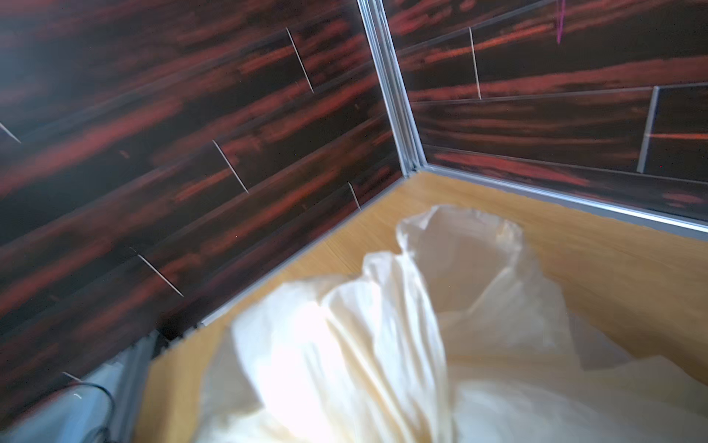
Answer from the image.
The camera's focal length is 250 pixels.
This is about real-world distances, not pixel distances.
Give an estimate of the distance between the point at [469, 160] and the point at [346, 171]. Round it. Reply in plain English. About 30 cm, straight-line.
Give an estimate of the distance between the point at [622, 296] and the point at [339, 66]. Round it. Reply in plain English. About 61 cm, straight-line.
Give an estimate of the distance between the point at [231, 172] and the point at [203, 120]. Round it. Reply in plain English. About 10 cm, straight-line.
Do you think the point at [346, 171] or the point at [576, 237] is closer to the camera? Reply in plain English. The point at [576, 237] sits closer.
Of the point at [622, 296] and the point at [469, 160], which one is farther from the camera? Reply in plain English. The point at [469, 160] is the more distant one.
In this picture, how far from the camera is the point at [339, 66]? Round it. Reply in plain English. Roughly 57 cm from the viewpoint.
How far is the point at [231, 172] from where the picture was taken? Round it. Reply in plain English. About 53 cm from the camera.
